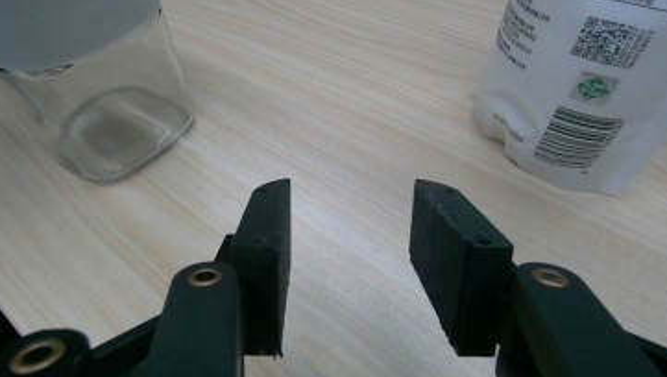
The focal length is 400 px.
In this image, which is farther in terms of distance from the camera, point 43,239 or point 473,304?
point 43,239

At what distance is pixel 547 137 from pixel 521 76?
30 mm

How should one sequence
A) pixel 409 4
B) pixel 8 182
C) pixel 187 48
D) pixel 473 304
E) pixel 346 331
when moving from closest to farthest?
pixel 473 304
pixel 346 331
pixel 8 182
pixel 187 48
pixel 409 4

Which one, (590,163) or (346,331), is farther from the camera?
(590,163)

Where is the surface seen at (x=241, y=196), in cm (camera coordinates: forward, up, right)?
(19.3, -0.4, -4.5)

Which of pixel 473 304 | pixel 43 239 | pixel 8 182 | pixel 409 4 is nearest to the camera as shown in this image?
pixel 473 304

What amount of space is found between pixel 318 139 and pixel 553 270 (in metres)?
0.161

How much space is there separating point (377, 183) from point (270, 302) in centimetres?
13.2

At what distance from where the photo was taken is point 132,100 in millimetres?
179

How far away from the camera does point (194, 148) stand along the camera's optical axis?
214 mm

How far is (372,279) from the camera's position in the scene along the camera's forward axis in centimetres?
16.7

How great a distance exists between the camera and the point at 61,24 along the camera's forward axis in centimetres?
14.0

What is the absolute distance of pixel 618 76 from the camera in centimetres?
15.2

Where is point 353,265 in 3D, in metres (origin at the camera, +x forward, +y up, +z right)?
(0.171, -0.032, 0.008)

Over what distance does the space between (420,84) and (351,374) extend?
17.8cm

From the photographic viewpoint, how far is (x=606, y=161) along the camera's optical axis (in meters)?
0.182

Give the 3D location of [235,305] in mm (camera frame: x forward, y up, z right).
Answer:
(62, -18, -15)

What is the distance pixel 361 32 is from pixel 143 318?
0.235 metres

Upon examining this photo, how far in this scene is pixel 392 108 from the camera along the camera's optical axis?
0.238m

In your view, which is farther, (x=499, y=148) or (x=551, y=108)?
(x=499, y=148)

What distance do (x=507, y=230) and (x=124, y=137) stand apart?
0.183m

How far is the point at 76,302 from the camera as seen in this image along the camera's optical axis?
0.516 feet

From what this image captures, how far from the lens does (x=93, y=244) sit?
6.87 inches
